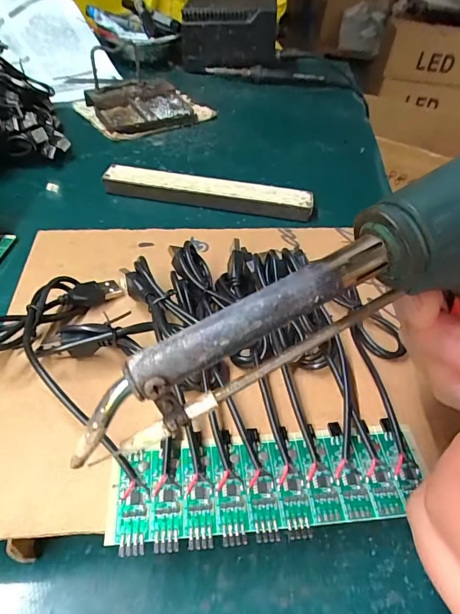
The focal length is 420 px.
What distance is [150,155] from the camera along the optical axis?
0.467m

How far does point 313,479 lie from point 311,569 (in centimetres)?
4.5

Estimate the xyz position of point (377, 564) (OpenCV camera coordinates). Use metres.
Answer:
(0.069, 0.120, 0.194)

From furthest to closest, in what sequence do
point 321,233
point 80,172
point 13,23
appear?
point 13,23, point 80,172, point 321,233

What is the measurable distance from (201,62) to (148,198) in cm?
40.5

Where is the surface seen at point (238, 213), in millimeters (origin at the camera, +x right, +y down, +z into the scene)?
(9, -89, 397)

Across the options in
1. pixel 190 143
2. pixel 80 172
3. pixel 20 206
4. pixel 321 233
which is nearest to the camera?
pixel 321 233

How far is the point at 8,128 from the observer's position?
410mm

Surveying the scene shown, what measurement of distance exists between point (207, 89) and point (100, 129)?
0.688 ft

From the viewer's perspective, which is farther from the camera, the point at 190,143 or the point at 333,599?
the point at 190,143

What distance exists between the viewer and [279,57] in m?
0.647

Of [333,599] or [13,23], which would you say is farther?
[13,23]

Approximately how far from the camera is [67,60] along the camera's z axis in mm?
625

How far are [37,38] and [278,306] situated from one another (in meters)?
0.713

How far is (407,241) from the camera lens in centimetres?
11.9

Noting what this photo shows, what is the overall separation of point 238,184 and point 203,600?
33.1cm

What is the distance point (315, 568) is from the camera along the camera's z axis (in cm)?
19.2

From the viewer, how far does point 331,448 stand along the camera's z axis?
0.640 ft

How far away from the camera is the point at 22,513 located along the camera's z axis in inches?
6.68

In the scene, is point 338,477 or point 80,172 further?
point 80,172

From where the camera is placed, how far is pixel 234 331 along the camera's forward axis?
0.378 ft

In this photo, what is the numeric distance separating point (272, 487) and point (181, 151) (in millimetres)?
408

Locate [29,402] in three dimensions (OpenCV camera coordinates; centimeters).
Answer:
(-9.9, 4.7, 20.5)
